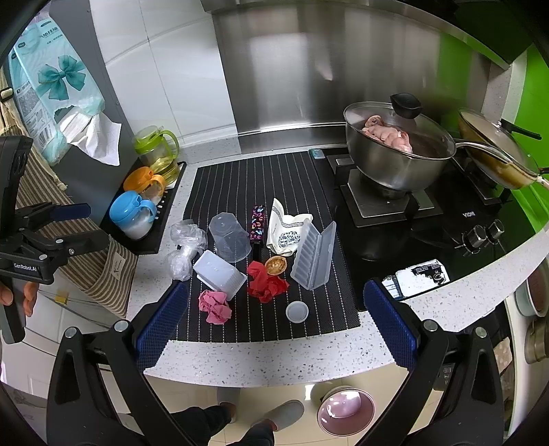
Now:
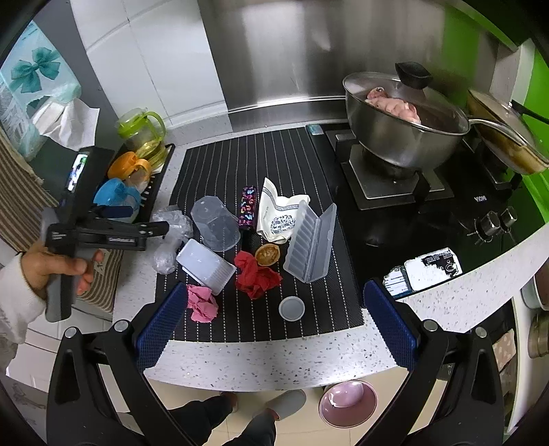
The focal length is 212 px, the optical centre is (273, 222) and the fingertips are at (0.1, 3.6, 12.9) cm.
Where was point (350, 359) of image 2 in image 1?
[348, 356]
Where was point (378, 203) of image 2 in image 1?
[373, 221]
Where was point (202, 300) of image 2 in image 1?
[218, 303]
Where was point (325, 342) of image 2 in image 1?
[326, 341]
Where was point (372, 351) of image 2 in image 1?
[368, 349]
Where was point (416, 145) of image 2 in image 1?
[405, 170]
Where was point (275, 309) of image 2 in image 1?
[282, 312]
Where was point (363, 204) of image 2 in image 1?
[359, 222]
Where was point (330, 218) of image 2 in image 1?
[330, 234]
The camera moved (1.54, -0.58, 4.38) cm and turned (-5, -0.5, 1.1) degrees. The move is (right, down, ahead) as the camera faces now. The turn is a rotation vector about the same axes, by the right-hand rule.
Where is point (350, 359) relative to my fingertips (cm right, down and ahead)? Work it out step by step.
Match in image 1: (348, 356)
Lens distortion: large, but it has little effect on this depth
With the camera's turn undone = (348, 356) rotated by (5, 0.5, -1.1) degrees = (349, 330)
Disparity in y = 330 - 359 = -29 px
Pixels from centre = 330 - 222 = 108 px
Depth = (focal length * move down - pixels from centre * move ahead) / disparity = (212 * (-0.58) - 108 * 4.38) / (-29) = (-122.96 - 473.04) / (-29) = -596 / (-29) = 20.6 cm
Right of the camera ≈ 9.3 cm
Down from the camera ≈ 16.6 cm
Offset = (right, down, depth) - fingertips = (9.3, 16.6, 20.6) - (0.1, 3.6, 12.9) = (9.2, 13.0, 7.7) cm
Between the fingers? no
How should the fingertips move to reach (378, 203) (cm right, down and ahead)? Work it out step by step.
Match in image 1: (373, 221)
Lens distortion: small
With the camera's turn undone = (373, 221) rotated by (5, 0.5, -1.1) degrees = (376, 200)
Disparity in y = 200 - 203 = -3 px, too small to triangulate
Estimated depth ≈ 31.5 cm
Right of the camera ≈ 17.1 cm
Down from the camera ≈ -3.1 cm
Offset = (right, down, depth) - fingertips = (17.1, -3.1, 31.5) - (0.1, 3.6, 12.9) = (17.0, -6.7, 18.6) cm
Between the fingers? no
